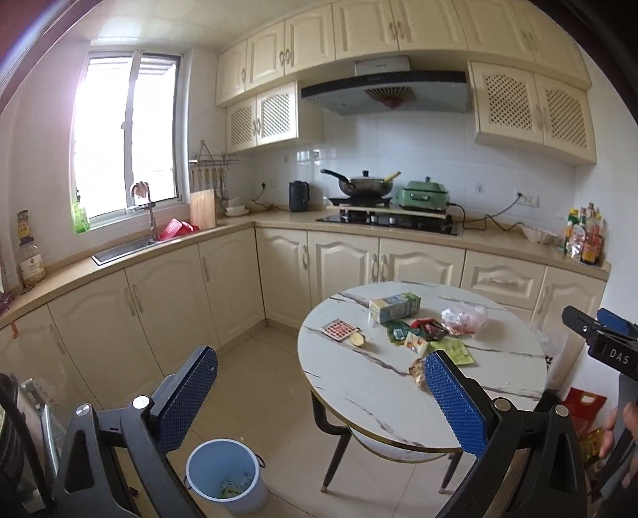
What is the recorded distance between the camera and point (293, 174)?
6.614ft

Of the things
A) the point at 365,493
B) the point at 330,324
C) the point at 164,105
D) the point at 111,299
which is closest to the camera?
the point at 330,324

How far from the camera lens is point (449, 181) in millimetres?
1429

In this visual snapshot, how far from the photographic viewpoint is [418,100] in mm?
1142

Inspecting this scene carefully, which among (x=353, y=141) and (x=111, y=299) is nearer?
(x=111, y=299)

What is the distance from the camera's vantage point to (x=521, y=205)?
1207mm

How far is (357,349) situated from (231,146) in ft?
6.796

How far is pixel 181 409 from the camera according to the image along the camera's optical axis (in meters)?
0.079

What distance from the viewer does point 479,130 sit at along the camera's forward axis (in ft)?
3.141

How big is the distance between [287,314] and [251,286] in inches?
12.40

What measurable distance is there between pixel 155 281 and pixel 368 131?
167.8cm

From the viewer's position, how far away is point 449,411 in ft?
0.297

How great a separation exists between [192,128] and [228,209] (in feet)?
2.540

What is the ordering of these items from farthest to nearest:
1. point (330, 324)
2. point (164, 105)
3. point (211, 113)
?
point (211, 113), point (164, 105), point (330, 324)

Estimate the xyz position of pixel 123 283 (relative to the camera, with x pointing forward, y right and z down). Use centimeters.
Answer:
(90.4, -91.6, 1.5)

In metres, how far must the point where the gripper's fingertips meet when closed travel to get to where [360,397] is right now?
0.279

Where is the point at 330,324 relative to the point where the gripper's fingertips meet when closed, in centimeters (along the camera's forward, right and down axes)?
(43.6, 1.9, 6.3)

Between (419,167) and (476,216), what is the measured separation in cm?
50.7

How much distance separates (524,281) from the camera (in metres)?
0.881

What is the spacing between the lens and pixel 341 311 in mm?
622

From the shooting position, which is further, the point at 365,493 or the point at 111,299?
the point at 111,299

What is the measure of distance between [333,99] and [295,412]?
1793mm

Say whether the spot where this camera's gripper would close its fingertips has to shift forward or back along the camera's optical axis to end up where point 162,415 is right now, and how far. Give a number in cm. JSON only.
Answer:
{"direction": "back", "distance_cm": 6.3}

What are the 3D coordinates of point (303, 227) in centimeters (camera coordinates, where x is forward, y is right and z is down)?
(141.8, -10.4, -30.1)

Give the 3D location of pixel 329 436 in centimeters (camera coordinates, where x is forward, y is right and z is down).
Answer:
(100.1, 3.7, 71.5)

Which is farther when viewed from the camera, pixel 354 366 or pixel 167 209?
pixel 167 209

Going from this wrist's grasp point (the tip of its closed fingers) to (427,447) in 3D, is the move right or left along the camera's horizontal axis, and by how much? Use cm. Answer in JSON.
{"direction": "right", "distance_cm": 13.9}
